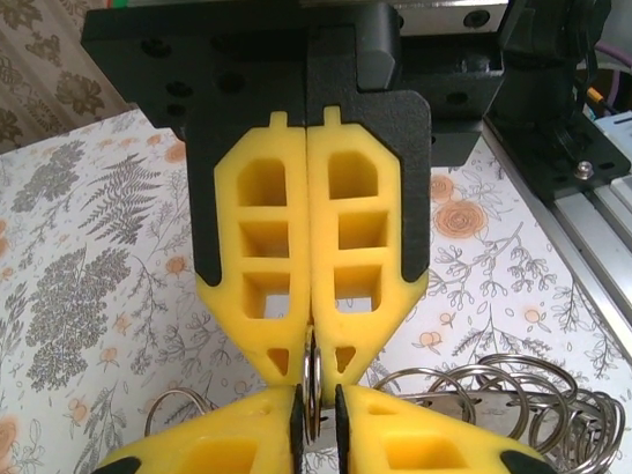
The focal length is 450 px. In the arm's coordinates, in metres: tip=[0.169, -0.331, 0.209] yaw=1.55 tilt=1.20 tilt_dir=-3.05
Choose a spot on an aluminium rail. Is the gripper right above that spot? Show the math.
Aluminium rail: at (618, 264)
Going straight down, the gripper lands at: (319, 405)
Offset right in the picture ≈ 0.155 m
Offset up in the picture ≈ 0.151 m
Picture right, in the arm's axes = (cos(yaw), sin(yaw)) = (cos(1.55), sin(1.55)) = (0.021, 1.000)
Picture up, in the arm's axes = (-sin(yaw), cos(yaw)) = (-1.000, 0.021)
Move = offset right · picture right + offset up · picture up = 0.155 · (0.021, 1.000) + 0.151 · (-1.000, 0.021) = (-0.148, 0.158) m
Target = tip + move = (0.169, -0.331) + (-0.148, 0.158) = (0.021, -0.173) m
Distance to move = √((-0.148)² + 0.158²) = 0.216 m
Lined up (within 0.02 m)? 0.216 ≥ 0.02, so no
